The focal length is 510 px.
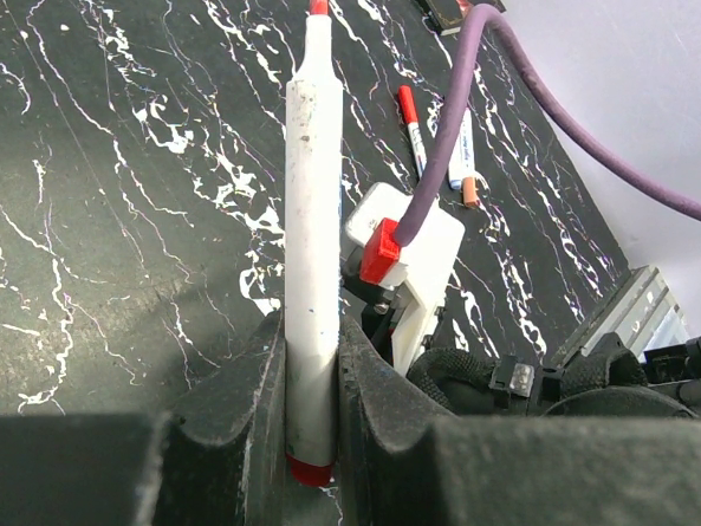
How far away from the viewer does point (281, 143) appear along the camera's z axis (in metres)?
0.402

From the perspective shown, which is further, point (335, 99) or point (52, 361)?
point (52, 361)

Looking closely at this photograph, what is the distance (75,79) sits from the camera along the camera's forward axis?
0.314 meters

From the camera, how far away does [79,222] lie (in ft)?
0.944

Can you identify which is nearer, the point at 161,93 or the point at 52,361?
the point at 52,361

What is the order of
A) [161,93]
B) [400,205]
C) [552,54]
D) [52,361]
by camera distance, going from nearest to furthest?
[400,205] → [52,361] → [161,93] → [552,54]

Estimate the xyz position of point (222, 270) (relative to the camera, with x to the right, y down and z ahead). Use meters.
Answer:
(-0.085, 0.005, 0.334)

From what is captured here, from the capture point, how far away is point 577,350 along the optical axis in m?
0.556

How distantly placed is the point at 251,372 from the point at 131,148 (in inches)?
10.85

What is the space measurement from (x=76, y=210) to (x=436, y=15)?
0.480 m

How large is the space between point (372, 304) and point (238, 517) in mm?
151

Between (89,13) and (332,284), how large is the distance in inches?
13.11

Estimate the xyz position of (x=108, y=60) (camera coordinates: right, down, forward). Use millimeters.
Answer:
(-163, -136, 332)

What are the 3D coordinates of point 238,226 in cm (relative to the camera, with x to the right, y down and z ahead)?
(-7.9, -2.6, 35.2)

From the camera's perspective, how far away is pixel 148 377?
0.283 metres

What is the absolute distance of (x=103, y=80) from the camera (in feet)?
1.066

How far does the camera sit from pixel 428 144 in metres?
0.519

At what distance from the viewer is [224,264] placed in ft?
1.103

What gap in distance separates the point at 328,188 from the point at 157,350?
0.730ft

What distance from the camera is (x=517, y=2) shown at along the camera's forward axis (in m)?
0.712

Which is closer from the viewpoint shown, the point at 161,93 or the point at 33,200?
the point at 33,200

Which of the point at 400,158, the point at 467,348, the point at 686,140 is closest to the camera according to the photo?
the point at 467,348

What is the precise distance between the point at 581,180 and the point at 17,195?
65.8 cm
